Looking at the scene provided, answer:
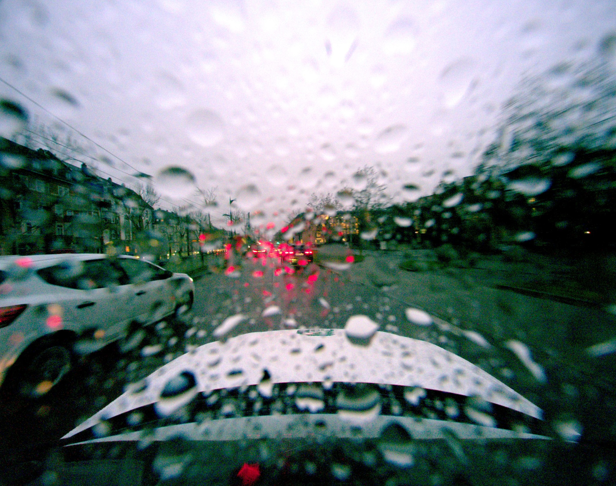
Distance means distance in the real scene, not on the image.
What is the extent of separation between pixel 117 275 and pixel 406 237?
111ft

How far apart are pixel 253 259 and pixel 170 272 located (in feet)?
90.2

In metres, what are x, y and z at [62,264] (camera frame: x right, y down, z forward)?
(-3.05, 0.28, 2.81)

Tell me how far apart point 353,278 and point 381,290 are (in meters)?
2.53

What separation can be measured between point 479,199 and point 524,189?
160 inches

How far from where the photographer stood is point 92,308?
2948 millimetres

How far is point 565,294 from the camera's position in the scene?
5.29 metres

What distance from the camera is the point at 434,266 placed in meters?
11.5

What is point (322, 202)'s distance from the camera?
3156 centimetres

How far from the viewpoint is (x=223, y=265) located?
17.2m

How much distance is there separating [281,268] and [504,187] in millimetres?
16715

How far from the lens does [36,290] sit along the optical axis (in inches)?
96.5

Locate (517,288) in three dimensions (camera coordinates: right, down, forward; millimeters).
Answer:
(5420, 1227, 6090)

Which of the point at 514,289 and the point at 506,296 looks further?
the point at 514,289

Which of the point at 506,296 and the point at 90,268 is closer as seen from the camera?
the point at 90,268

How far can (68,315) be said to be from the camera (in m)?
2.67

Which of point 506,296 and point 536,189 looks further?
point 536,189

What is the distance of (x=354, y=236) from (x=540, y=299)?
167 feet

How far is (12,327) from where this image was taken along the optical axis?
217 centimetres

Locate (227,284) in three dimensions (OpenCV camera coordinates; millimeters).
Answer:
(-3478, 1736, 9426)

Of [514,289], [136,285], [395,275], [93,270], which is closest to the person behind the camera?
[93,270]

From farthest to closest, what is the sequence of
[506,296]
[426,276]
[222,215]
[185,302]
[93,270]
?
[222,215] → [426,276] → [506,296] → [185,302] → [93,270]

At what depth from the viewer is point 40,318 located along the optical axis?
2.40 metres
